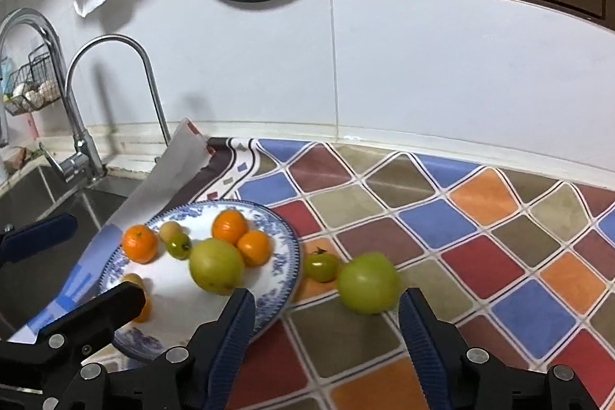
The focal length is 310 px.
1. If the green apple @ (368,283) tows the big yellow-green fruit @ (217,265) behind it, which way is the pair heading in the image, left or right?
Right
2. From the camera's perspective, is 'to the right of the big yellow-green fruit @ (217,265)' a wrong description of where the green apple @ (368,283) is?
No
